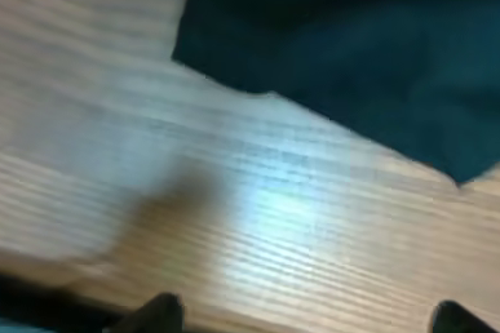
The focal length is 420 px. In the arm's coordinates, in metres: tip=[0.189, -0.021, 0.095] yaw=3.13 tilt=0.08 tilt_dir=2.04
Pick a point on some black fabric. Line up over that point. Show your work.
Black fabric: at (439, 38)
Going straight down, the gripper lands at: (301, 123)
Error right in the picture ≈ 0.056 m
Error up in the picture ≈ 0.039 m
Picture right, in the arm's axes = (cos(yaw), sin(yaw)) = (cos(3.13), sin(3.13)) = (-1.000, 0.012)
Picture up, in the arm's axes = (-sin(yaw), cos(yaw)) = (-0.012, -1.000)
Move = error right × picture right + error up × picture up = 0.056 × (-1.000, 0.012) + 0.039 × (-0.012, -1.000) = (-0.056, -0.038) m
New position = tip + move = (0.189, -0.021) + (-0.056, -0.038) = (0.133, -0.059) m
Length of the move = √((-0.056)² + (-0.038)²) = 0.068 m
Lined up to begin with (within 0.02 m)? 0.068 ≥ 0.02, so no
